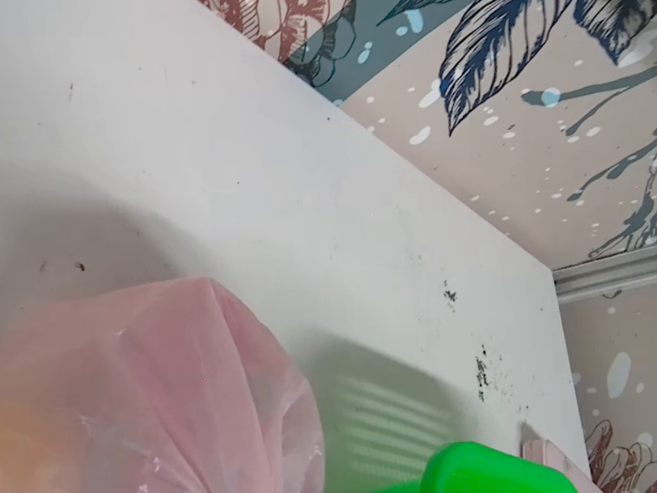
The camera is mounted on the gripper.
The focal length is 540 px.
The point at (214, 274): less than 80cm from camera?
Yes
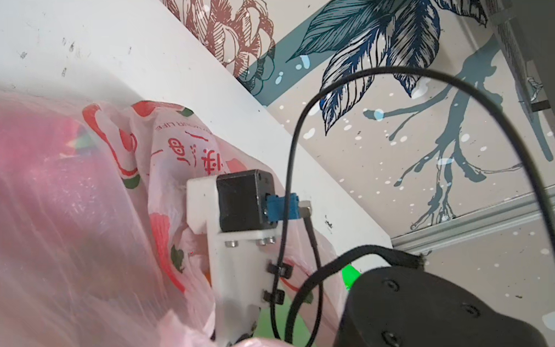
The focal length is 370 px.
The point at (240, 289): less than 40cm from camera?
Yes
